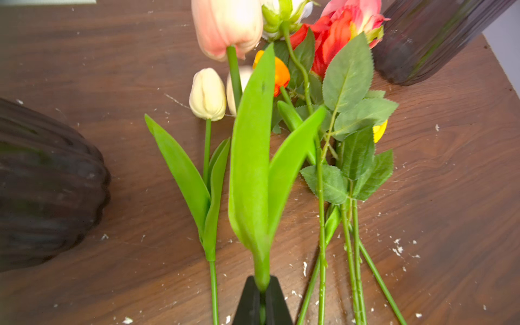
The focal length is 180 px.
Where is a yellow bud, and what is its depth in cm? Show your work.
Position in the image: (208, 91)
Endpoints: (190, 91), (225, 96)
Span in pixels = √((225 - 190)² + (96 - 91)²) = 35 px
Physical span ≈ 3.2 cm
Distance from the camera = focal length · physical span / span in pixels = 180 · 3.2 / 35 = 16.5 cm
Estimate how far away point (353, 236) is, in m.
0.195
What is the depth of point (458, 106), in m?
0.300
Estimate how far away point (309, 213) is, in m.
0.201
